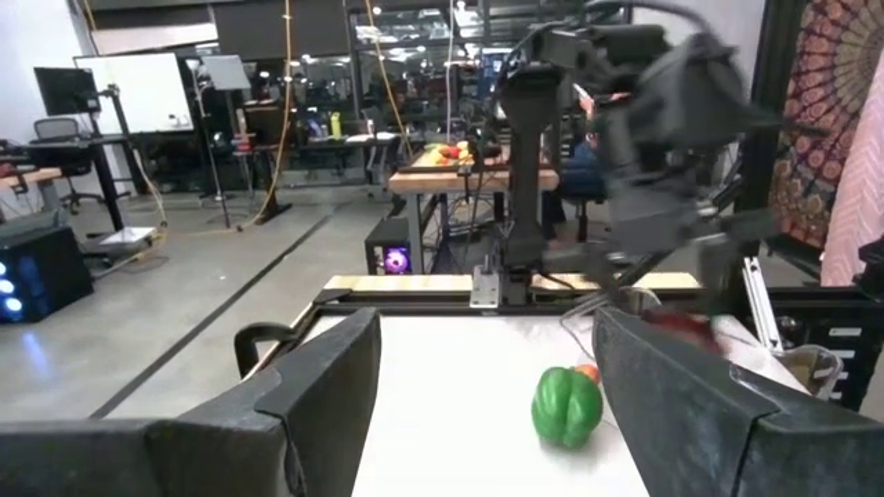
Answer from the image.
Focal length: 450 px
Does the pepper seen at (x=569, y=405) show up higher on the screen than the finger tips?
No
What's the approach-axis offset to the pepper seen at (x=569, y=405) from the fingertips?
~311 mm
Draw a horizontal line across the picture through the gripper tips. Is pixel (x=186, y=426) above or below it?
Below
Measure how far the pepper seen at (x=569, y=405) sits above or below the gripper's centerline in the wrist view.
Down 272 mm
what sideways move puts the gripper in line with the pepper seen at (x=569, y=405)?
Right 125 mm
